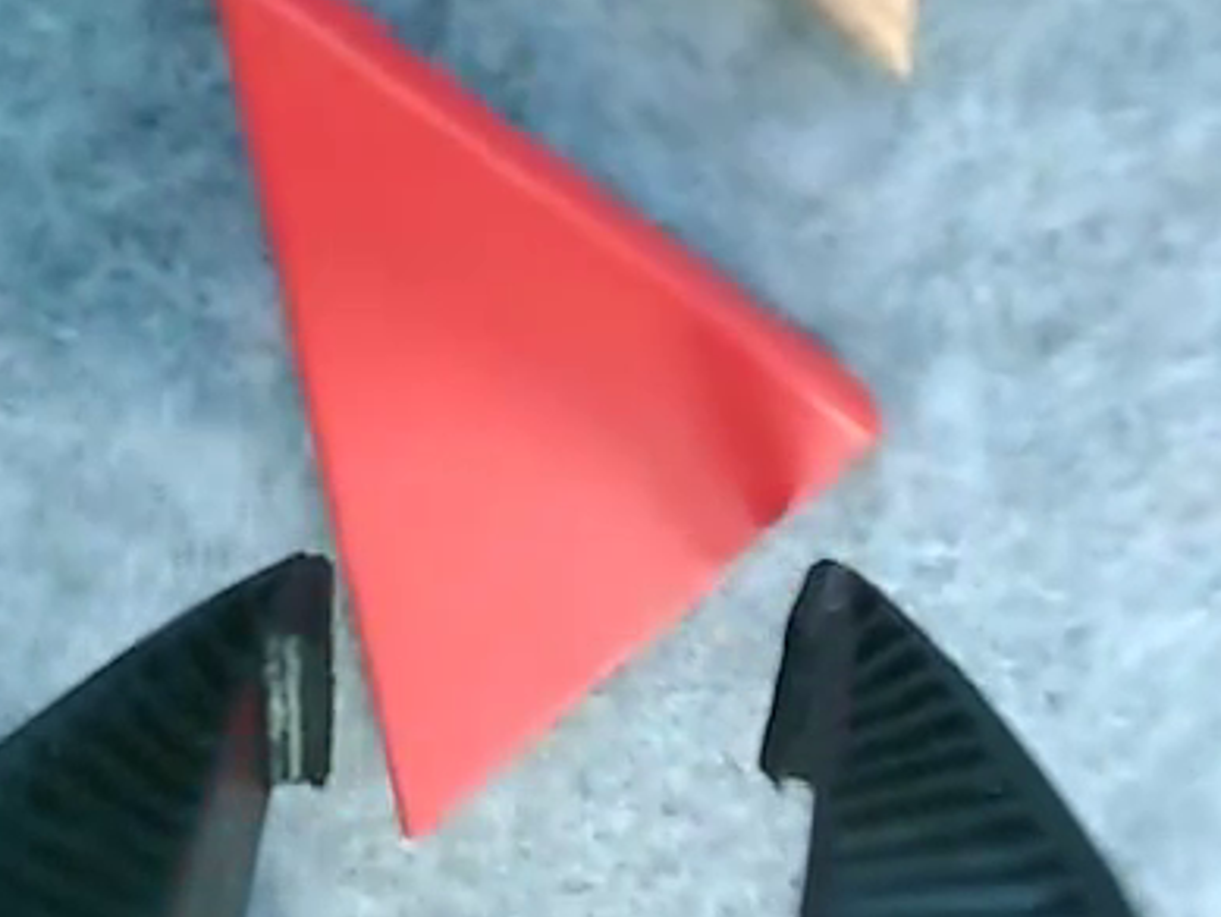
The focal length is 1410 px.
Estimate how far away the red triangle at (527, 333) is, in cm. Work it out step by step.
True size ≈ 3.7 cm
Edge pixels: (305, 384), (733, 286)
Size in pixels = √((733 − 305)² + (384 − 286)²) = 439 px
Depth = focal length × true size / size in pixels = 1410 × 3.7 / 439 = 11.9 cm
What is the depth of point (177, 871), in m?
0.088
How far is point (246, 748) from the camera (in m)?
0.104
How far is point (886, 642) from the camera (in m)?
0.111
